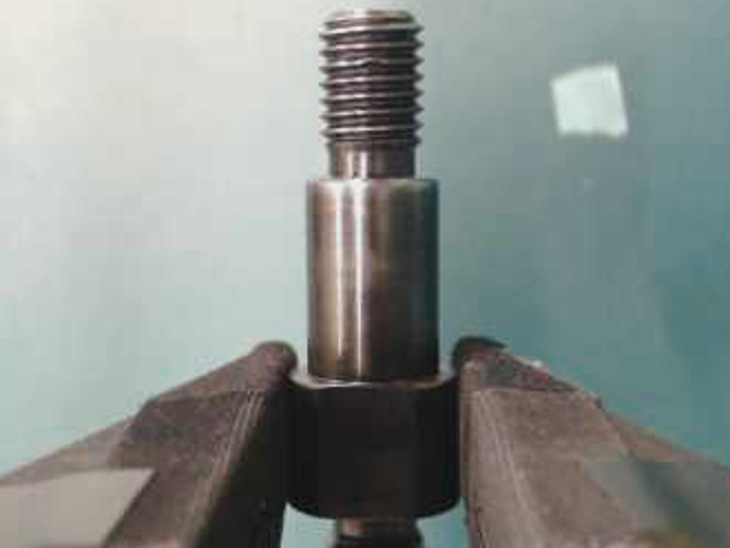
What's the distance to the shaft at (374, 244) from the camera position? 6.1 inches
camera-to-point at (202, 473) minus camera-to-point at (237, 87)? -6.0 inches
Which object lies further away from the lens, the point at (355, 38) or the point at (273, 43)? the point at (273, 43)
